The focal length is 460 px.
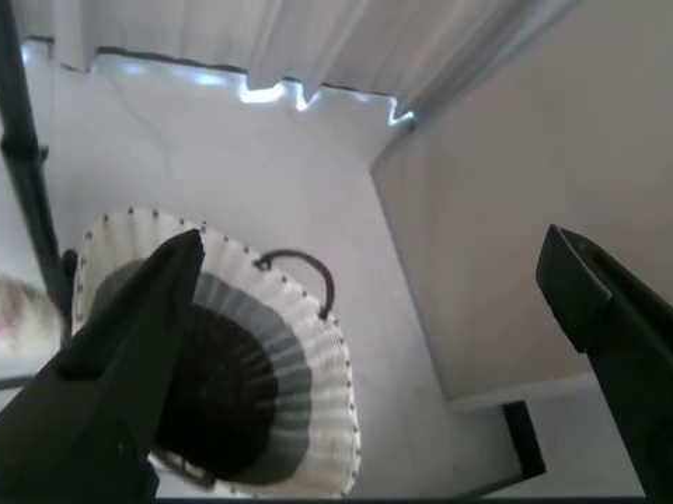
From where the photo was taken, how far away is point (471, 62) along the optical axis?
1.426 meters

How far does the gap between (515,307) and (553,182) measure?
1.028 feet

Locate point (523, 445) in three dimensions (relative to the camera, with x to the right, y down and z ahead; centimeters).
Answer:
(54.7, 56.7, 131.4)

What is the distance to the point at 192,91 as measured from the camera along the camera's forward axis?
1.335 m

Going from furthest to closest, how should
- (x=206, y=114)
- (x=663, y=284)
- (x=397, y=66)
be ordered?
(x=397, y=66) → (x=206, y=114) → (x=663, y=284)

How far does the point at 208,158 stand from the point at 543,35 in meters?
0.911

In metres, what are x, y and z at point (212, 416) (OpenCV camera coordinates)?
(-0.267, 0.355, 0.975)

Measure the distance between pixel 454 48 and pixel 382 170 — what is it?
1.505ft

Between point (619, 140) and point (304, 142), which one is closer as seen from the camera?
point (619, 140)

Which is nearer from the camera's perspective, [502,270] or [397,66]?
[502,270]

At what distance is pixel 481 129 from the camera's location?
120.0 cm

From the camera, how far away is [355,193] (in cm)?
145.5

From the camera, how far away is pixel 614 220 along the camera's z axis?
924mm

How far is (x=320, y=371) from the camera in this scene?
2.629 ft

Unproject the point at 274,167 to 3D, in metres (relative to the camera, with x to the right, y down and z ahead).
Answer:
(-0.187, -0.255, 1.362)

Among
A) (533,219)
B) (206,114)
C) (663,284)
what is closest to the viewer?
(663,284)

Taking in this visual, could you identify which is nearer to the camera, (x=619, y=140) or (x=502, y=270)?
(x=619, y=140)

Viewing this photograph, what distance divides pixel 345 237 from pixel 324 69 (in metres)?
0.517

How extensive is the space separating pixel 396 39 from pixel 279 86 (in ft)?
1.319

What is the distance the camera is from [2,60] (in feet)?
0.942

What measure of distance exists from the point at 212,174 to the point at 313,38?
49.3 cm

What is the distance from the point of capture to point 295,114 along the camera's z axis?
1.467m

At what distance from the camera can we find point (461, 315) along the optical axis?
1256mm
